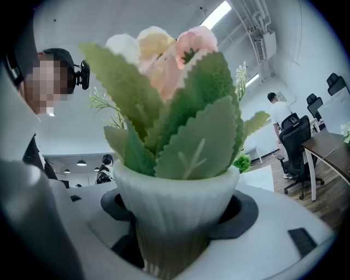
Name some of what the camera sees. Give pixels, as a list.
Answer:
- vase (175,214)
- flowers (170,104)

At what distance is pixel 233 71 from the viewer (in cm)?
223.5
